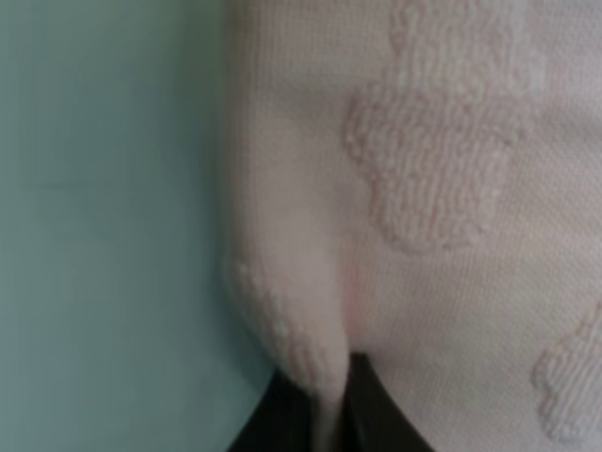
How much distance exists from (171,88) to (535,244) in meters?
0.069

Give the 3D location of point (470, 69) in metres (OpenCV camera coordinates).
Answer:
(0.027, -0.025, 0.092)

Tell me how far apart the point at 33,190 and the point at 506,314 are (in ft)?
0.283

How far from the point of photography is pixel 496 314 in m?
0.106

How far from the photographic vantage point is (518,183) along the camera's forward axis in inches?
3.91

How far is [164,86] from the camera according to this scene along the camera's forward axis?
0.095 m

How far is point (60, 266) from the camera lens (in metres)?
0.103

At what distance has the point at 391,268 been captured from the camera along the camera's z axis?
10.3 centimetres

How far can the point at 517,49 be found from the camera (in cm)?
9.2

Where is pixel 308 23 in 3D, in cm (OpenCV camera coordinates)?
(0.1, -3.1, 8.8)

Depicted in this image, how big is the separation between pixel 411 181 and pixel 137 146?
47 mm

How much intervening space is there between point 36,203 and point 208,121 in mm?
32

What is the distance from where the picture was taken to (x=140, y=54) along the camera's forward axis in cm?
9.3

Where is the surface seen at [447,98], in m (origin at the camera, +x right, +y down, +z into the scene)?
(0.023, -0.021, 0.092)

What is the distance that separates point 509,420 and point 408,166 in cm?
5.6

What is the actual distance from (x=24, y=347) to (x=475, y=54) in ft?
0.312

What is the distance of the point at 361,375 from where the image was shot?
97mm

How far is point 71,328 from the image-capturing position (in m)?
0.108
